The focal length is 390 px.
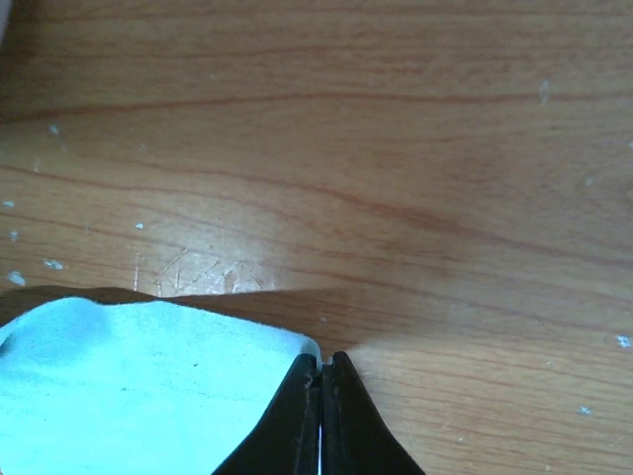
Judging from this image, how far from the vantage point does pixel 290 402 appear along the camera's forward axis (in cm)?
6.8

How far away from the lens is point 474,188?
0.274 feet

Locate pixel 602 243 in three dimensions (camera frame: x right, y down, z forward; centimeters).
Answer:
(6.4, 0.2, 8.5)

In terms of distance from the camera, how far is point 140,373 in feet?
0.377

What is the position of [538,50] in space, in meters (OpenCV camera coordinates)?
(0.042, -0.035, 0.072)

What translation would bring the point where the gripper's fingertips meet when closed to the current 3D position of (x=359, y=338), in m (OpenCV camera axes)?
(0.010, -0.005, 0.006)

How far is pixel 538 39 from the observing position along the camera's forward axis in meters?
0.072

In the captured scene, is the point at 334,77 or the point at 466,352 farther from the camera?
the point at 466,352

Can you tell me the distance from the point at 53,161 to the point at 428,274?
0.309ft

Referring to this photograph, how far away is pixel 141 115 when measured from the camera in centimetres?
8.6

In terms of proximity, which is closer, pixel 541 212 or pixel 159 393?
pixel 541 212

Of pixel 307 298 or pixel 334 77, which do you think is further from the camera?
pixel 307 298

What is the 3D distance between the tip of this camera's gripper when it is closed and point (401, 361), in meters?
0.023

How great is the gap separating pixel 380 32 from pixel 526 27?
2.7 cm

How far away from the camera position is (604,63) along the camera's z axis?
0.072m

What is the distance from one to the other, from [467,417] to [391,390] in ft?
0.076

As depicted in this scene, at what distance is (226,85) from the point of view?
8.1 cm

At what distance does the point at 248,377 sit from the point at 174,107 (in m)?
0.074

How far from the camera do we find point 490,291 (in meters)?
0.092

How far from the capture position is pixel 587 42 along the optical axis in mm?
71

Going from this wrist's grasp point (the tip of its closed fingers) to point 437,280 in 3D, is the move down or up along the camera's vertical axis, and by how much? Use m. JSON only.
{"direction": "up", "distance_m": 0.022}

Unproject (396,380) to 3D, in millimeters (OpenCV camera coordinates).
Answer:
(22, 40, 106)

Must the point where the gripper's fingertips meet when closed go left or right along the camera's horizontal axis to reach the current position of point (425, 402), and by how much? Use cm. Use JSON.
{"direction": "right", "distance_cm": 2.9}

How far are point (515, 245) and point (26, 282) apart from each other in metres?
0.129

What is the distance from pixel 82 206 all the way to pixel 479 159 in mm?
94
